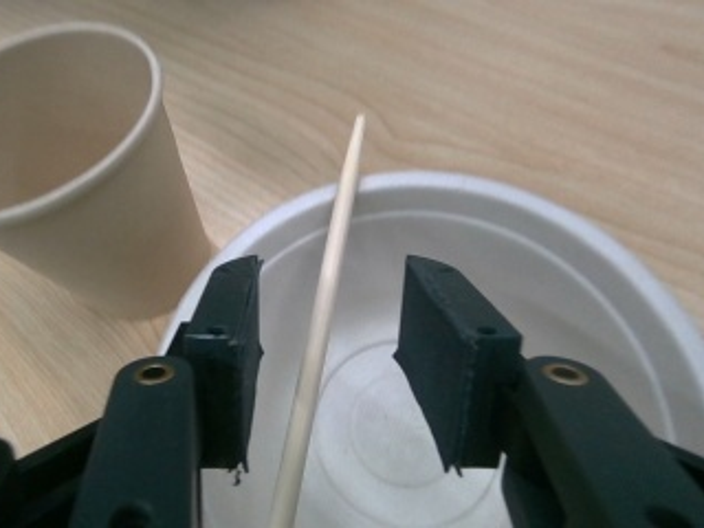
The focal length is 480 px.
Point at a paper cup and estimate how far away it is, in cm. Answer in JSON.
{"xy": [40, 166], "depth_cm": 17.0}
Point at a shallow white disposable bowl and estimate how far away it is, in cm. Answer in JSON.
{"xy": [588, 306], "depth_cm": 12.9}
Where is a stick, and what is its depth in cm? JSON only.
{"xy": [313, 359], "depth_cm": 9.5}
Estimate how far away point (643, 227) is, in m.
0.175
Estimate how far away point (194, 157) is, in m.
0.226
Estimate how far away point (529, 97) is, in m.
0.213
